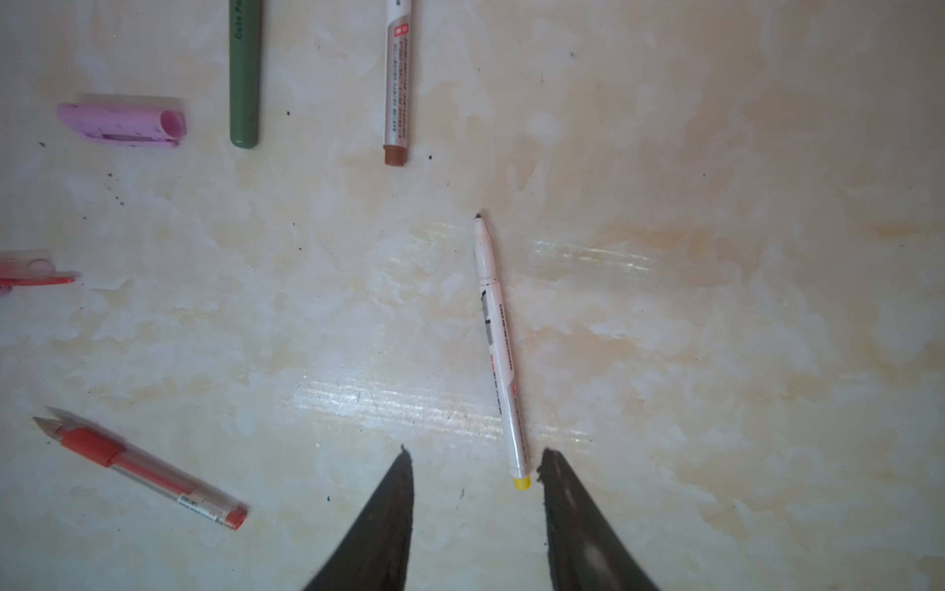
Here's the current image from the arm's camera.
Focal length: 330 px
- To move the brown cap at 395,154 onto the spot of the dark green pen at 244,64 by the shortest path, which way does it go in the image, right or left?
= left
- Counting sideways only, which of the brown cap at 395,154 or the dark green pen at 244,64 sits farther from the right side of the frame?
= the dark green pen
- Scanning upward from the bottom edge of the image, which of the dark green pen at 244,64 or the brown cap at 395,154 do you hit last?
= the dark green pen
